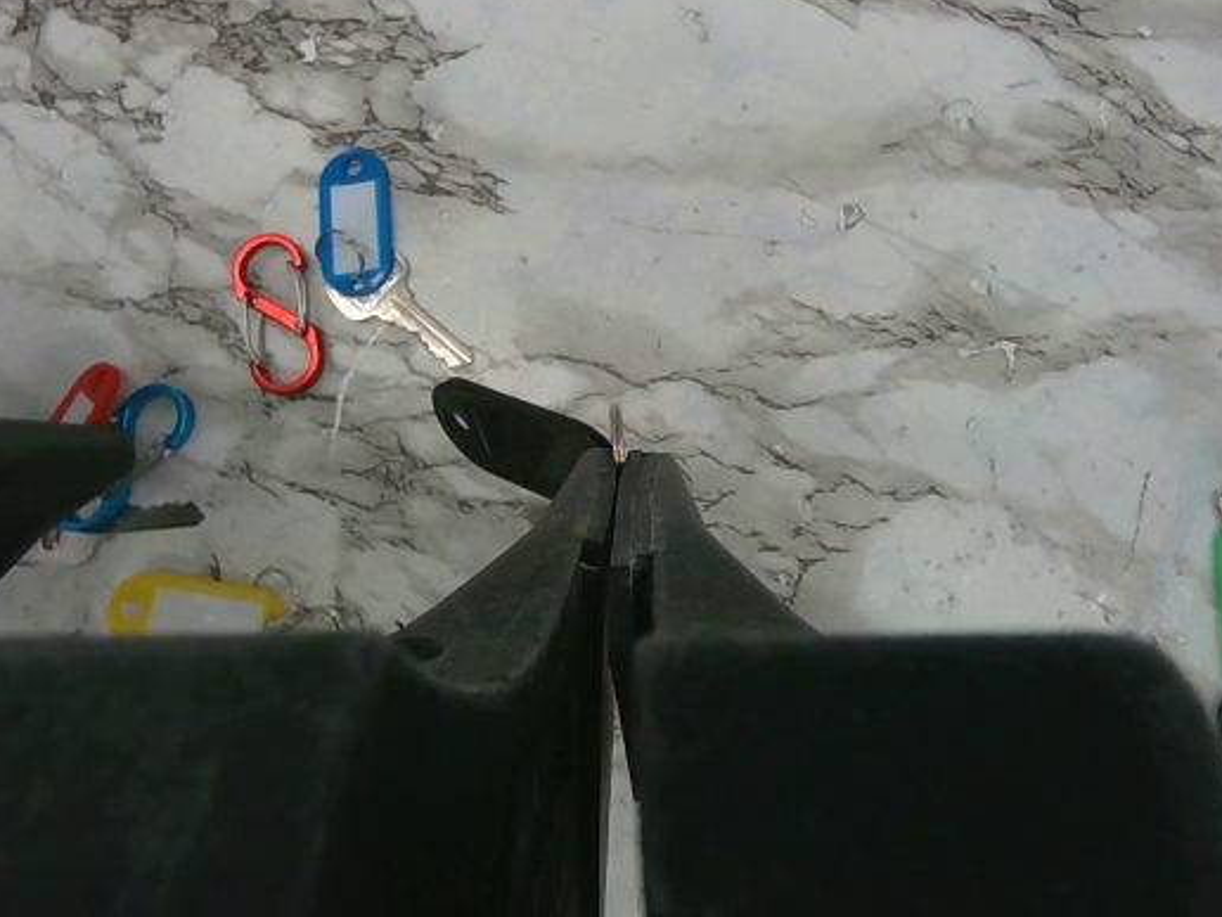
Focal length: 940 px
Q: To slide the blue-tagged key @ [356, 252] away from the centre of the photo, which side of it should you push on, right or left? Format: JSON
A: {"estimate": "right"}
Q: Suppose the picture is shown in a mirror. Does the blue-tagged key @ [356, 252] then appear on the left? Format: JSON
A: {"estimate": "no"}
